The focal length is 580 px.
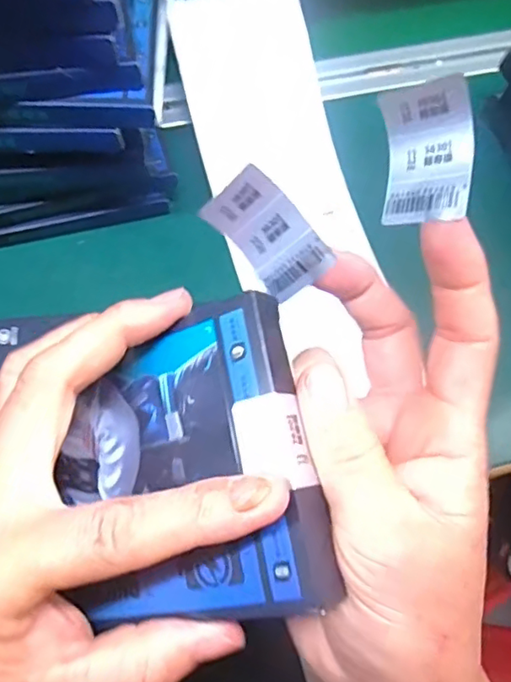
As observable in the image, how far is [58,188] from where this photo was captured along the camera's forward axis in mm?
363

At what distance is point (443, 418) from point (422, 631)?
0.062 m

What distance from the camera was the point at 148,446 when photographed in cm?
19.6

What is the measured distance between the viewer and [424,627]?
0.551 ft

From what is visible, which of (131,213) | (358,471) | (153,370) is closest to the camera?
(358,471)

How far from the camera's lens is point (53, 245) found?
1.287 feet

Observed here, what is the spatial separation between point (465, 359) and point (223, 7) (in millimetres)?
335

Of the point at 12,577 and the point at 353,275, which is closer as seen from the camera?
the point at 12,577

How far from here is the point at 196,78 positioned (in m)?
0.405

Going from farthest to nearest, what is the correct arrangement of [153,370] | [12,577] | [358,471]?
[153,370] > [358,471] > [12,577]

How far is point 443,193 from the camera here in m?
0.180

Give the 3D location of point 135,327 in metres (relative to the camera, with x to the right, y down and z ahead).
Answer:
(-0.039, -0.005, 0.187)

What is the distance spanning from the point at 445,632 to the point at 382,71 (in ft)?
1.395

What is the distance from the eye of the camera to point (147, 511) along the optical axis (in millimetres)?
157

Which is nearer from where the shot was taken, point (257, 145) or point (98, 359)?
point (98, 359)

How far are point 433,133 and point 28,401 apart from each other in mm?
151

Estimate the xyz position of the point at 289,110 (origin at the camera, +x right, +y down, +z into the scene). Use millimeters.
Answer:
(24, -166, 414)

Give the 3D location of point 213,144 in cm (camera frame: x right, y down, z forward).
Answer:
(-3.0, -14.1, 41.3)

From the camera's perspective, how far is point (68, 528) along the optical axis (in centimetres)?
15.8

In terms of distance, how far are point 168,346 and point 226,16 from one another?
30.8cm

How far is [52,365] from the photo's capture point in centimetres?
17.7
